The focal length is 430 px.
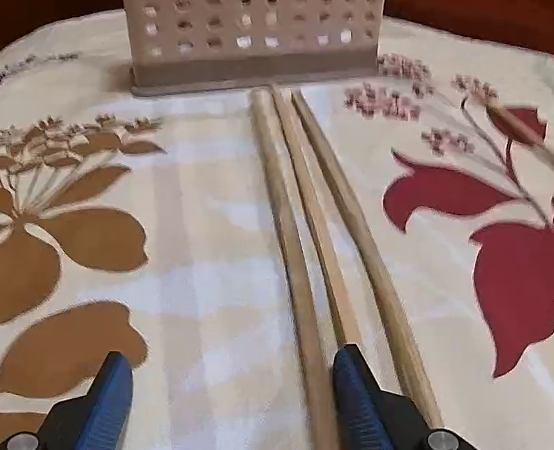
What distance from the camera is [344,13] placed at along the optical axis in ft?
0.897

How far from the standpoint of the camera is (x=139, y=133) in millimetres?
230

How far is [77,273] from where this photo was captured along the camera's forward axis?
0.489 feet

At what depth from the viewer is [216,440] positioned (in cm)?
10.7

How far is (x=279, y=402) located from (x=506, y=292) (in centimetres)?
10.2

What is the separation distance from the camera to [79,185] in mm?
192

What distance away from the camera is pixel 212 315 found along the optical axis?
14.0cm

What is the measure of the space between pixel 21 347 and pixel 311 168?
0.494 ft

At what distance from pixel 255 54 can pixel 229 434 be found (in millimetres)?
234

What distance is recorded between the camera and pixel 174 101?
26.3 cm

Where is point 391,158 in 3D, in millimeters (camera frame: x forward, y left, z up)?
(221, -61, 36)

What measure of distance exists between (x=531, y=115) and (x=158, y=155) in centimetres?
28.3

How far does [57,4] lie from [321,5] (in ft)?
2.869

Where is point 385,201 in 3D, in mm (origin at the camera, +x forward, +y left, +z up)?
(191, -50, 11)

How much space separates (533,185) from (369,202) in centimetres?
11.1

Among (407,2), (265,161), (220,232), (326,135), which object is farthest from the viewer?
(407,2)

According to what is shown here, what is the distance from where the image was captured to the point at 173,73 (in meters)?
0.263

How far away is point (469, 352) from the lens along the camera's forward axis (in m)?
0.132

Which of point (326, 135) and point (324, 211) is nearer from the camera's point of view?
point (324, 211)

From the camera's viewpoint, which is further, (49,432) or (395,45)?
(395,45)

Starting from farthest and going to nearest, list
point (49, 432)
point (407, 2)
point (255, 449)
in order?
point (407, 2), point (255, 449), point (49, 432)

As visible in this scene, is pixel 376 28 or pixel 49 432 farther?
pixel 376 28

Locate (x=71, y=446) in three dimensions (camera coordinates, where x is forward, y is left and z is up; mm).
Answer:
(71, 41, -45)
